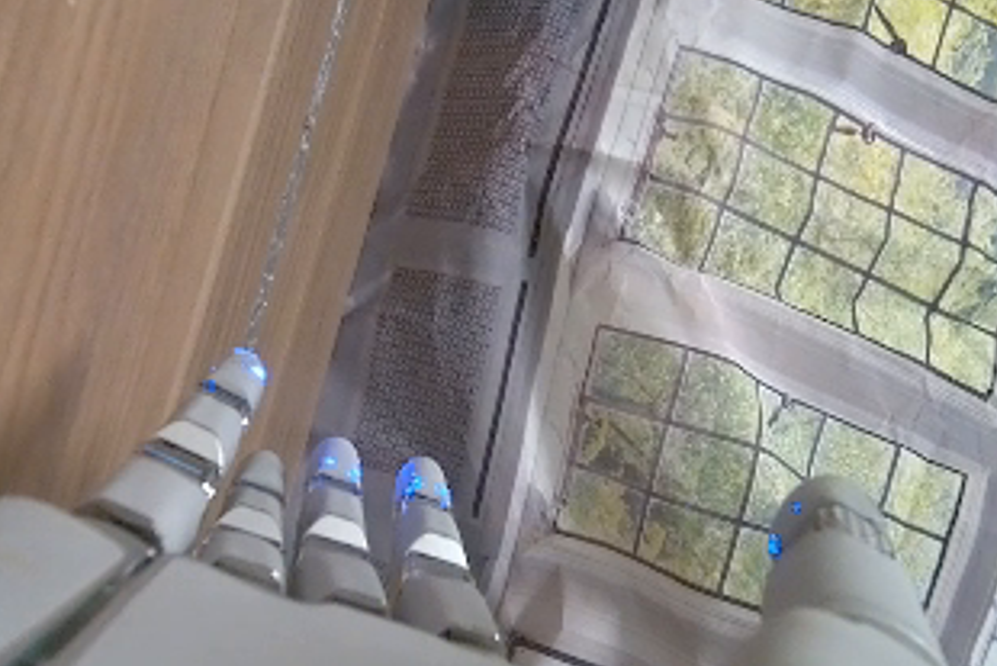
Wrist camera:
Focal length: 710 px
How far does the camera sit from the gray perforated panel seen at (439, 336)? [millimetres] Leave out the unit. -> 592
